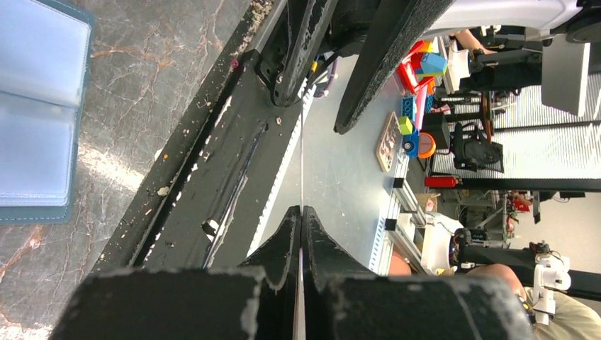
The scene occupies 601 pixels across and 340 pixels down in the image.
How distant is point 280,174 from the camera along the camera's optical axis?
416 millimetres

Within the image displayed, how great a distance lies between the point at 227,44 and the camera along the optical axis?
0.35m

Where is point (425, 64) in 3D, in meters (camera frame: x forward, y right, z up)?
(0.740, 0.291, 0.259)

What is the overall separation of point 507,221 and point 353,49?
4288 millimetres

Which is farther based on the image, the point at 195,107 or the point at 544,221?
the point at 544,221

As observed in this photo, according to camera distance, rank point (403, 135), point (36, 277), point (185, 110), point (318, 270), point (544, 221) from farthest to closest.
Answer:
point (544, 221) → point (403, 135) → point (185, 110) → point (36, 277) → point (318, 270)

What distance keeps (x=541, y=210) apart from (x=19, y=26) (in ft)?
15.18

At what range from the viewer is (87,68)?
227mm

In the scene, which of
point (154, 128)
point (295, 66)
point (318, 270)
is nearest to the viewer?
point (318, 270)

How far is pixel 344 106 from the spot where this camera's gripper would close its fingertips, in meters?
0.06

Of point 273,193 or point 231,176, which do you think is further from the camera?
point 273,193

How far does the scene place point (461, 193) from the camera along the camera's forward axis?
3739mm

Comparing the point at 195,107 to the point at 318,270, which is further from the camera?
the point at 195,107

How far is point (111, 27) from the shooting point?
248 millimetres

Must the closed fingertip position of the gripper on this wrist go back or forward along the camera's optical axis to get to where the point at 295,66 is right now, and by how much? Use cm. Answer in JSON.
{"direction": "back", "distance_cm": 3.4}

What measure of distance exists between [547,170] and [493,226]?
953 millimetres

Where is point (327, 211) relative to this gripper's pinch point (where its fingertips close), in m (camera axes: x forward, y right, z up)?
(0.368, 0.039, -0.049)

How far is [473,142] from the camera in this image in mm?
3276

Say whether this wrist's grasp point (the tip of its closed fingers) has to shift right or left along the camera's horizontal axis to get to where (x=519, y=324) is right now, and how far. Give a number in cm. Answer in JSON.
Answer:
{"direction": "right", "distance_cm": 2.3}

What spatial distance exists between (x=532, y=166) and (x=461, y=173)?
0.74 metres

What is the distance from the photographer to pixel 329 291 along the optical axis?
0.126ft

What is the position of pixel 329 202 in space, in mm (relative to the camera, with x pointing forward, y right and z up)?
(520, 40, -53)

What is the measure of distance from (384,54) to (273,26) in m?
0.35

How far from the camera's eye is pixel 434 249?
33.18 inches

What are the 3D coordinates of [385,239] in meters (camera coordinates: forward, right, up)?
(0.725, 0.188, -0.160)

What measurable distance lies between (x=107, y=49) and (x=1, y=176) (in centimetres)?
12.0

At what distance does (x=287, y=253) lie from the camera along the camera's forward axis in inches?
3.32
